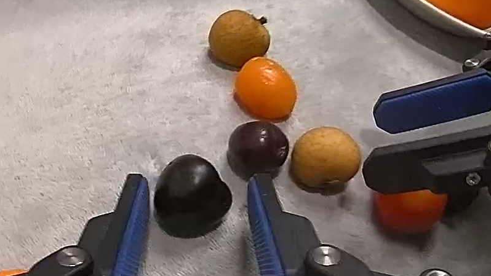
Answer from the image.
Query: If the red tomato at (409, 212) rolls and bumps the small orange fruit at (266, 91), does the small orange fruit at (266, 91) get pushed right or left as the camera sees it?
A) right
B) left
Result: B
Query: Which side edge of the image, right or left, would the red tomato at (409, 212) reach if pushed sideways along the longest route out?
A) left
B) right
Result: A
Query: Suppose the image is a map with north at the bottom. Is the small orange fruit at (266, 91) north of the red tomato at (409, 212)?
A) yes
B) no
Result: B
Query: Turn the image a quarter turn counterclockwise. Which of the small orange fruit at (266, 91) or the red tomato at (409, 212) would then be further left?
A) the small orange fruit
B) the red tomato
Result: A
